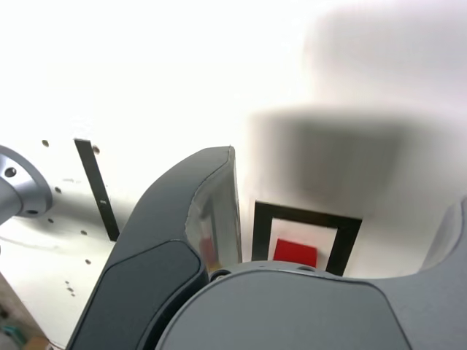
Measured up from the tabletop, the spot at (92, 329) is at 19 centimetres.
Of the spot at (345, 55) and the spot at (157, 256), the spot at (345, 55) is lower.
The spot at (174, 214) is 15 centimetres above the tabletop.
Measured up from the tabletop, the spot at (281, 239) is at 0 centimetres.
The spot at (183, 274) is 17 centimetres above the tabletop.
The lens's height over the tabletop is 21 centimetres.
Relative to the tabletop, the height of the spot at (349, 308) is 18 centimetres.
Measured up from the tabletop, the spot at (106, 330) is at 19 centimetres.
